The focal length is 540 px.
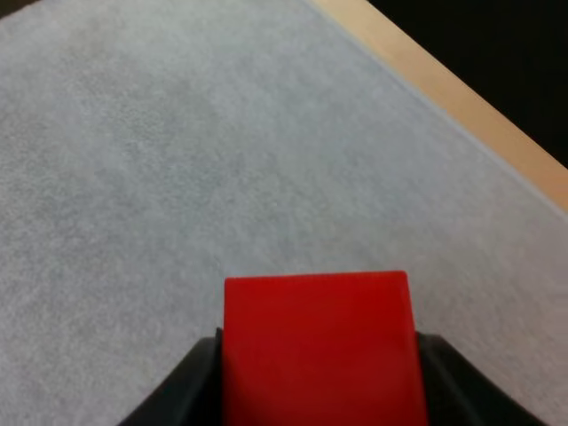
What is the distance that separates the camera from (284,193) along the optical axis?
0.431m

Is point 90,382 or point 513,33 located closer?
point 90,382

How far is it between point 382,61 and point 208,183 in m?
0.197

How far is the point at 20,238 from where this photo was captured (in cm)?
41.2

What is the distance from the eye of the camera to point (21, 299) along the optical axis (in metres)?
0.391

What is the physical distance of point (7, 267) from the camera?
40.2cm

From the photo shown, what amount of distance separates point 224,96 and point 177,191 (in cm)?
10.0

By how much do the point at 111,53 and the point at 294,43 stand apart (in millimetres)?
166

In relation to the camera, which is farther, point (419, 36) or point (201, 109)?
point (419, 36)

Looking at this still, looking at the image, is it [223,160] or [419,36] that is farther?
[419,36]

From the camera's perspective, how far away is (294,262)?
1.330 ft

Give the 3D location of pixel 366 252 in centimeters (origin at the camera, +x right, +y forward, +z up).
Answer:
(5.7, 40.9, -2.4)

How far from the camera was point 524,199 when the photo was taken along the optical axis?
0.430 meters

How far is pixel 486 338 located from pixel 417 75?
23.8 cm

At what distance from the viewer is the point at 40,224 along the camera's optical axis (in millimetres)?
417

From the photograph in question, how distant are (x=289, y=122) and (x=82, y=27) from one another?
0.219 meters

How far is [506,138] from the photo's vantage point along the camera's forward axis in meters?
0.457

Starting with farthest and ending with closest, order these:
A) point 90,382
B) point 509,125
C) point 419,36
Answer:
point 419,36, point 509,125, point 90,382

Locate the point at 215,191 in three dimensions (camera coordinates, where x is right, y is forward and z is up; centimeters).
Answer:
(-6.0, 43.1, 2.4)

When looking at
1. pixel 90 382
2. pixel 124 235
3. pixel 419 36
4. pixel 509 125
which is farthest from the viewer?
pixel 419 36

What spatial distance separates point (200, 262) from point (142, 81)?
0.597 feet

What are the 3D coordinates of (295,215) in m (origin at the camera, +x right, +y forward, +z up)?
(0.004, 0.423, 0.005)

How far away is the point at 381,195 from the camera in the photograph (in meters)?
0.431
